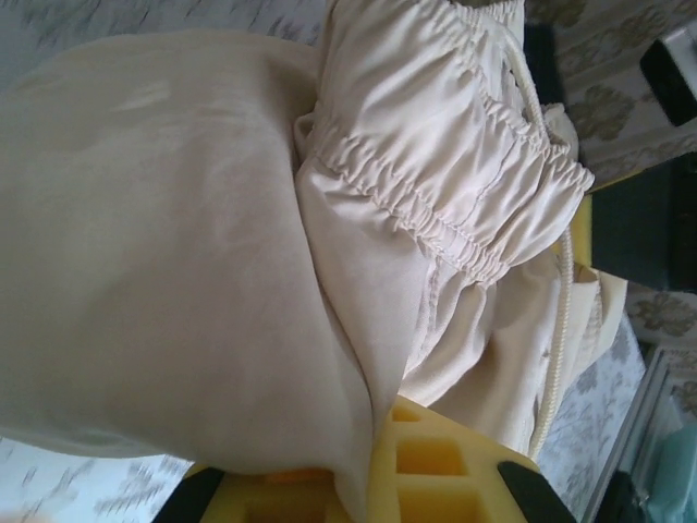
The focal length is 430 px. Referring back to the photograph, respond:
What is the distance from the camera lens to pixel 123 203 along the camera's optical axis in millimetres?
89

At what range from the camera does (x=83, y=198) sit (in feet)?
0.29

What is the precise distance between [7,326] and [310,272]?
57 mm

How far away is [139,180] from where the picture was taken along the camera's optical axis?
0.306 ft

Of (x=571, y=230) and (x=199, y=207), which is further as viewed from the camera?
(x=571, y=230)

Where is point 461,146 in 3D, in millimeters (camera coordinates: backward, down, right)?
(-138, -38, 36)

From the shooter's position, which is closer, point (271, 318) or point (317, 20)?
point (271, 318)

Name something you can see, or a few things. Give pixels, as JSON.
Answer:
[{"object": "white drawstring", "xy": [555, 360]}]

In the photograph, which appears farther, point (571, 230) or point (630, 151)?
point (630, 151)

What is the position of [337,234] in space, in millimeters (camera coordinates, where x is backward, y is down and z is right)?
(-101, -6, -4)

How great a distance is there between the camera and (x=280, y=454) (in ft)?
0.20

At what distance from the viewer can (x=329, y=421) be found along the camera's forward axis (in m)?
0.06

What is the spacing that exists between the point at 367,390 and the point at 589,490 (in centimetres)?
46.2

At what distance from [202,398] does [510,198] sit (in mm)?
130

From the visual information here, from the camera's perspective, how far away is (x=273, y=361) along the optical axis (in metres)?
0.07

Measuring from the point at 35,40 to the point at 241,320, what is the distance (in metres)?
0.19

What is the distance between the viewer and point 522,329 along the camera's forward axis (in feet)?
0.58

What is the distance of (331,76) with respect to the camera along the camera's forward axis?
0.12 m
